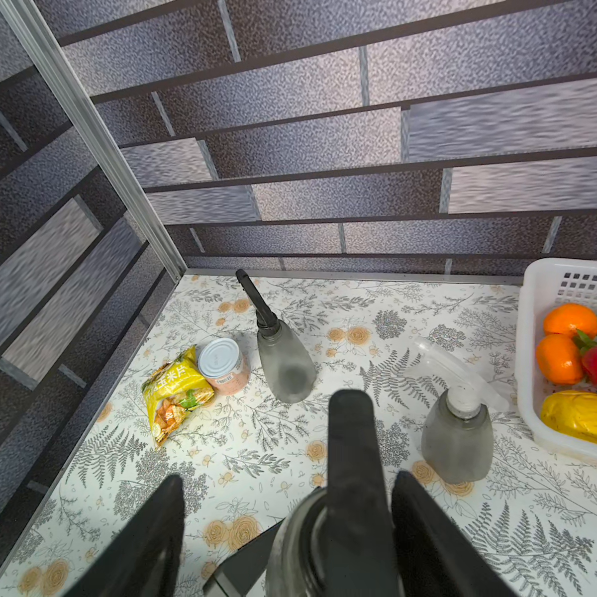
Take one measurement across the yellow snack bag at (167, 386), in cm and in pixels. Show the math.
Actual size ≈ 9.8 cm
Endpoints: (154, 371), (190, 411)
Size in the image = √((190 - 154)² + (411 - 371)²) = 54 px
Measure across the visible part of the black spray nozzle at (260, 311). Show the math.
Actual size ≈ 8.9 cm
Endpoints: (236, 276), (274, 332)
Size in the image = √((274 - 236)² + (332 - 276)²) = 68 px
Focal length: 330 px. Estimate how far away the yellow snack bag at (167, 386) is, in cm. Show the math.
Depth = focal length × actual size / size in the image = 330 × 9.8 / 54 = 59.9 cm
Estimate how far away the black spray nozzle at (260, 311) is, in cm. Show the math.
Depth = focal length × actual size / size in the image = 330 × 8.9 / 68 = 43.2 cm
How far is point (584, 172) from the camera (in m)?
0.49
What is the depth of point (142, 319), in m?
0.81
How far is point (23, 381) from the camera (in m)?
0.56
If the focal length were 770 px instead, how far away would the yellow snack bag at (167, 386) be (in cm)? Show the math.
Depth = focal length × actual size / size in the image = 770 × 9.8 / 54 = 139.7 cm
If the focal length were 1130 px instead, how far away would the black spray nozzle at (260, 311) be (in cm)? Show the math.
Depth = focal length × actual size / size in the image = 1130 × 8.9 / 68 = 147.9 cm
